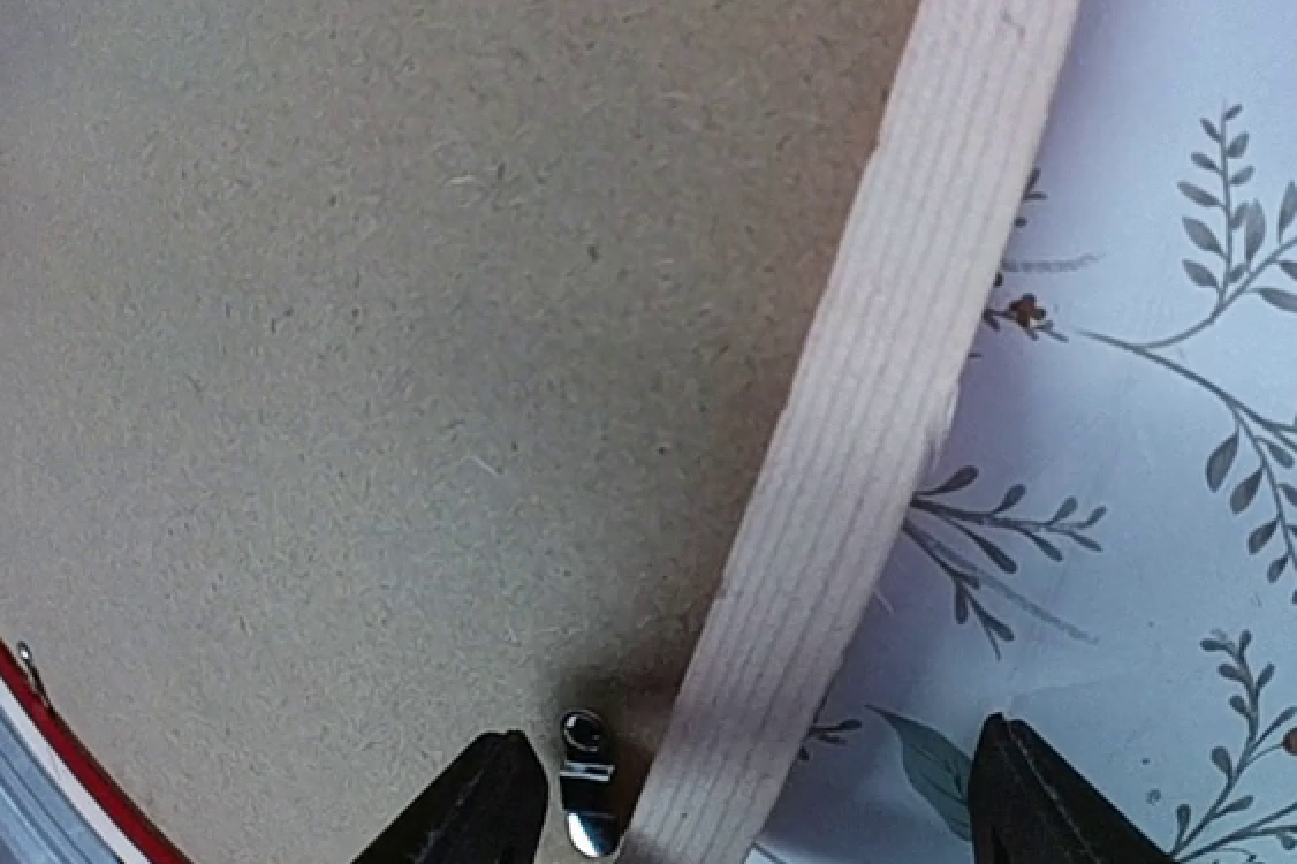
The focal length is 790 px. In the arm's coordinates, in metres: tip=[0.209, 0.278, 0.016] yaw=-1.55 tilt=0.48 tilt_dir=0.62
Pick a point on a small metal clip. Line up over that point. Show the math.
Small metal clip: at (586, 777)
Going straight down, the gripper lands at: (752, 771)
Offset right in the picture ≈ -0.024 m
Offset up in the picture ≈ -0.004 m
Picture right, in the arm's axes = (cos(yaw), sin(yaw)) = (cos(-1.55), sin(-1.55)) = (0.021, -1.000)
Picture up, in the arm's axes = (-sin(yaw), cos(yaw)) = (1.000, 0.021)
Move = offset right × picture right + offset up × picture up = -0.024 × (0.021, -1.000) + (-0.004) × (1.000, 0.021) = (-0.005, 0.024) m
New position = tip + move = (0.209, 0.278) + (-0.005, 0.024) = (0.204, 0.302) m
Distance to move = √((-0.005)² + 0.024²) = 0.025 m
Already lined up (within 0.02 m)? 0.025 ≥ 0.02, so no
